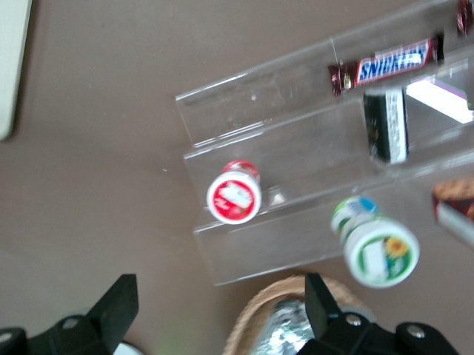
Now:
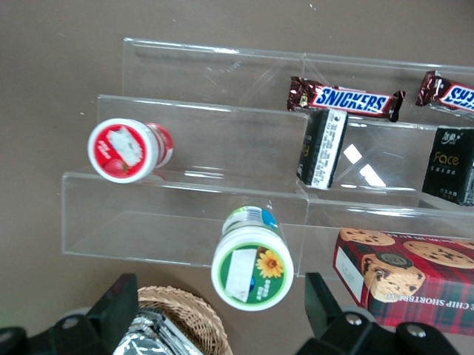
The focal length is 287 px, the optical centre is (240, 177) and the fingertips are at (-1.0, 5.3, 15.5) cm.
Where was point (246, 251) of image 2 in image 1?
[373, 245]
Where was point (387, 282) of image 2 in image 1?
out of view
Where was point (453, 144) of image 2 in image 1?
out of view
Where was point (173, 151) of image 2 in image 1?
[260, 175]
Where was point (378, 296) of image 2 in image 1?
out of view
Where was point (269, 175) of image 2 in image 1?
[345, 161]
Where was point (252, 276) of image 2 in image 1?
[384, 261]
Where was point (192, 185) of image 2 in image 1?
[293, 201]
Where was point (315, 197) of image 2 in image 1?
[399, 170]
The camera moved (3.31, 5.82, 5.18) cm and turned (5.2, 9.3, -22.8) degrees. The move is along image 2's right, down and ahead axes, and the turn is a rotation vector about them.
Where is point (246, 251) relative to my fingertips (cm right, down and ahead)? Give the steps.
Match in image 1: (373, 245)
Lens distortion: small
Without the rotation = (373, 245) rotated by (-5.2, -9.3, 22.8) degrees = (284, 305)
Parallax in y = 305 − 251 = 54 px
Pixels from centre = 305 − 177 = 128 px
Depth = (focal length × move down − pixels from centre × move ahead) ÷ parallax = (287 × 5.82 − 128 × 5.18) ÷ 54 = (1670.34 − 663.04) ÷ 54 = 1007.3 ÷ 54 = 18.7 cm
Right of the camera = (x − centre x) × depth ÷ focal length = (246 − 240) × 18.7 ÷ 287 = 0.4 cm
Down from the camera = (y − centre y) × depth ÷ focal length = (251 − 177) × 18.7 ÷ 287 = 4.8 cm
From the fingertips = (right, down, depth) − fingertips = (0.4, 4.8, 18.7) − (-1.0, 5.3, 15.5) = (1.4, -0.5, 3.2) cm
Is that point where the fingertips would close? no
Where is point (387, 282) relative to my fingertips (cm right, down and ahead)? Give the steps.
Match in image 1: out of view, so can't triangulate
Estimated depth ≈ 18.9 cm
Right of the camera = (x − centre x) × depth ÷ focal length = (387 − 240) × 18.9 ÷ 287 = 9.7 cm
Down from the camera = (y − centre y) × depth ÷ focal length = (282 − 177) × 18.9 ÷ 287 = 6.9 cm
From the fingertips = (right, down, depth) − fingertips = (9.7, 6.9, 18.9) − (-1.0, 5.3, 15.5) = (10.7, 1.6, 3.4) cm
Is that point where the fingertips would close? no
